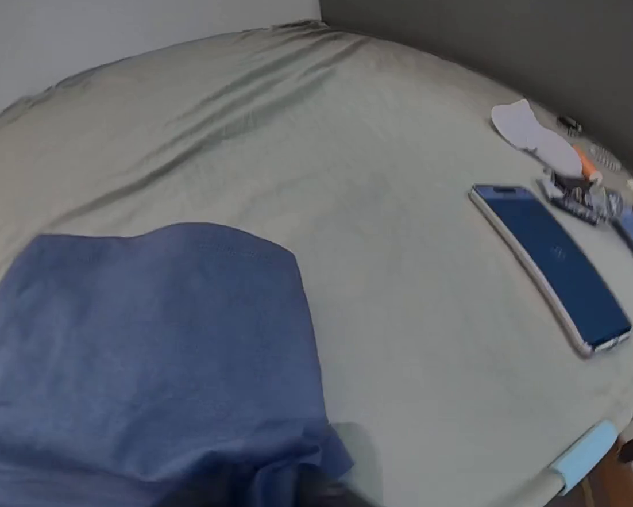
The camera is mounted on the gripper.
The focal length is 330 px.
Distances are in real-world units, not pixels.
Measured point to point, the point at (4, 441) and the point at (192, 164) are 25.7 cm apart.
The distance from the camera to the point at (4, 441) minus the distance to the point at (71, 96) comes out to -56.6 cm.
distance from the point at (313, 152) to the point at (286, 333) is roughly 20.5 cm
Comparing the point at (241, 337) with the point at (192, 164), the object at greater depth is the point at (192, 164).
